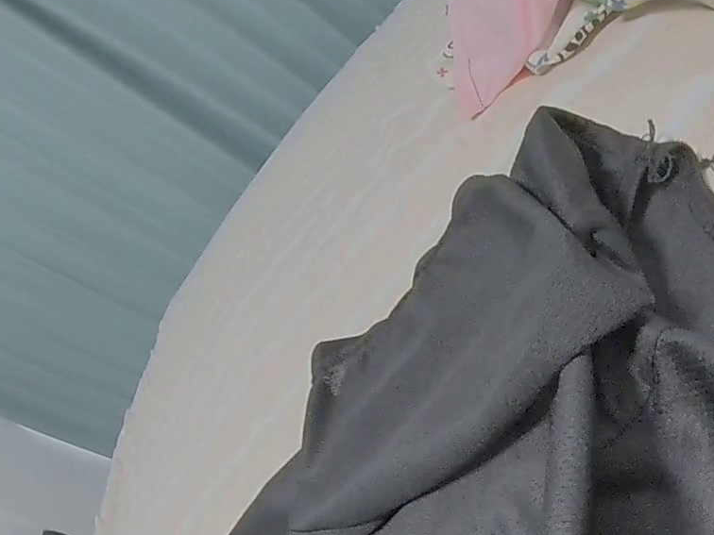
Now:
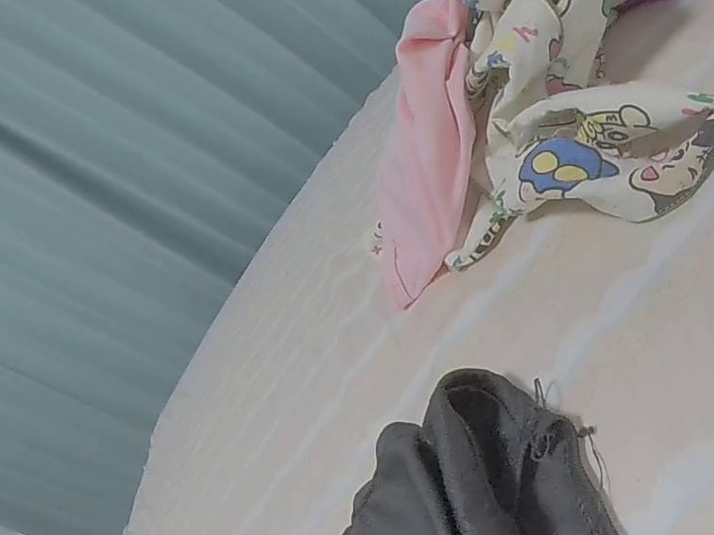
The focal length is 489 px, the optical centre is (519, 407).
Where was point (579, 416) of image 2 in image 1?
[699, 150]
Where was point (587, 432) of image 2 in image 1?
[710, 162]
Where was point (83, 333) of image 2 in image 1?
[102, 219]
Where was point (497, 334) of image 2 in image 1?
[596, 102]
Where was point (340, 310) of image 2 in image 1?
[393, 143]
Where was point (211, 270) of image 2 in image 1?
[240, 160]
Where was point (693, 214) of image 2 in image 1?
out of view
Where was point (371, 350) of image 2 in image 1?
[432, 161]
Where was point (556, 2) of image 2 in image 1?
out of view
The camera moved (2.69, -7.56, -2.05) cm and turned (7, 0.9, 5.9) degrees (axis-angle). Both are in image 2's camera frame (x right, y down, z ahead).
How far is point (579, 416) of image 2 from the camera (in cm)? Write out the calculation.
Same point in image 1: (699, 150)
Lens distortion: too large to triangulate
Depth by eye ≈ 18.0 cm
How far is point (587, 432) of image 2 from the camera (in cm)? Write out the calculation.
Same point in image 1: (710, 162)
Lens distortion: too large to triangulate
Depth by eye ≈ 17.3 cm
